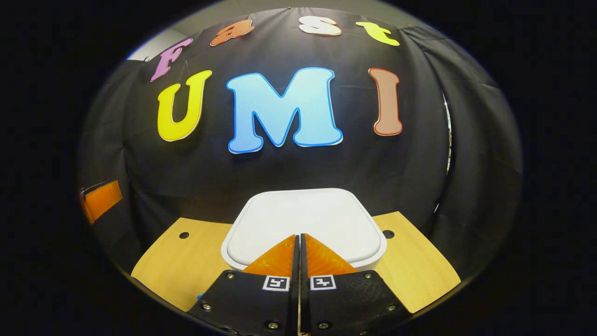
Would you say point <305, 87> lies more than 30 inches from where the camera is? nope
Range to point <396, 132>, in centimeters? 38 centimeters
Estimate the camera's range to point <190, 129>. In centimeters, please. 36 centimeters
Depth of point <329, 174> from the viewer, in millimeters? 433 millimeters
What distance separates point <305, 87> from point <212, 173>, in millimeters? 391 millimeters
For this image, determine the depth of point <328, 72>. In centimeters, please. 31 centimeters
